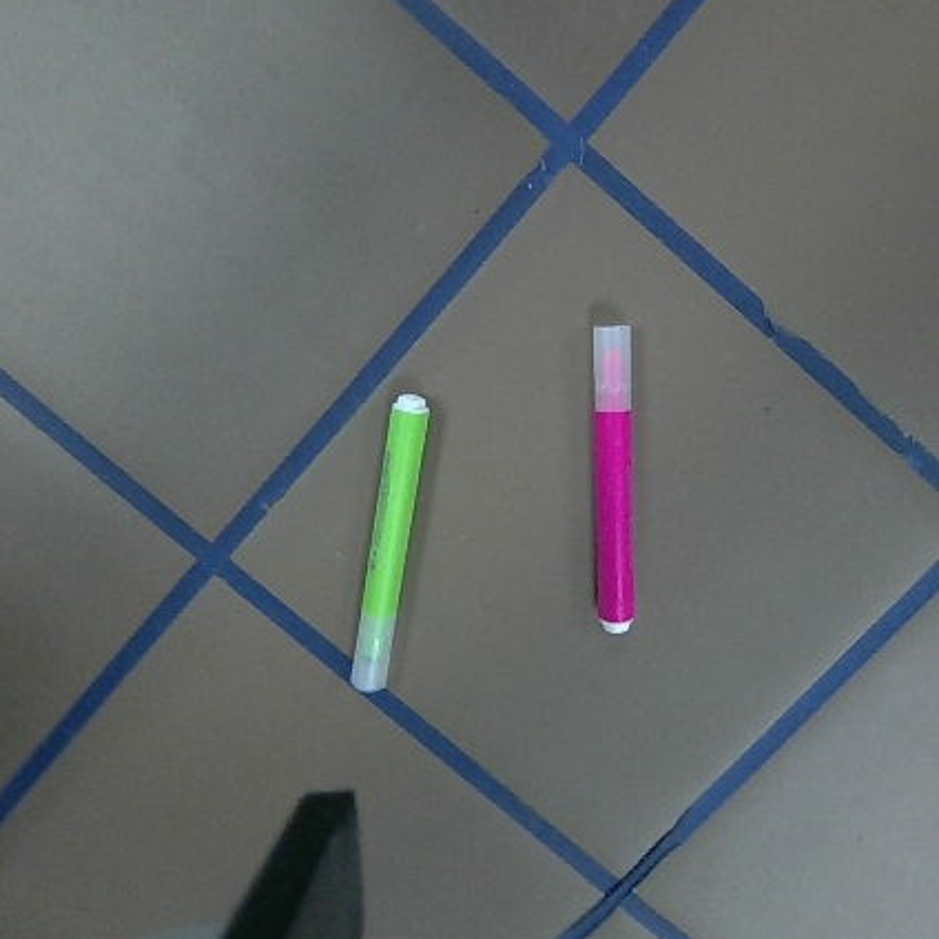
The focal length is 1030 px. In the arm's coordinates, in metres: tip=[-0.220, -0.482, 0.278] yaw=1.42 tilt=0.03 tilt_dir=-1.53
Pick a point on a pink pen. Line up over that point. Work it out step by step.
Pink pen: at (612, 339)
Spot straight below the gripper: (643, 503)
Error right in the picture ~ -0.012 m
Error up in the picture ~ 0.071 m
Picture right, in the arm's axes = (cos(yaw), sin(yaw)) = (cos(1.42), sin(1.42)) = (0.150, 0.989)
Picture up, in the arm's axes = (-sin(yaw), cos(yaw)) = (-0.989, 0.150)
Move = error right * picture right + error up * picture up = -0.012 * (0.150, 0.989) + 0.071 * (-0.989, 0.150) = (-0.072, -0.001) m
Goal = tip + move = (-0.220, -0.482) + (-0.072, -0.001) = (-0.292, -0.483) m
Distance to move = sqrt((-0.072)**2 + (-0.001)**2) = 0.072 m
Already lined up (within 0.02 m)? 0.072 >= 0.02, so no
